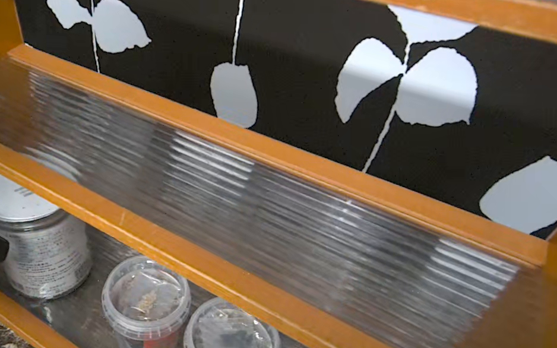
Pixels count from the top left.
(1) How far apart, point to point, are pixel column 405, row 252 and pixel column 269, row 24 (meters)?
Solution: 0.339
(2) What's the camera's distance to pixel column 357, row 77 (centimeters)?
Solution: 51.6
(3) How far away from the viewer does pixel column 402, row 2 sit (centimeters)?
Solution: 16.1
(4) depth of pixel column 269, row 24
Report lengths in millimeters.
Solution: 522
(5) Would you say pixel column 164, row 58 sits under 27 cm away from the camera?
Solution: No
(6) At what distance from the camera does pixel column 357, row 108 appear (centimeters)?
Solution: 53.3
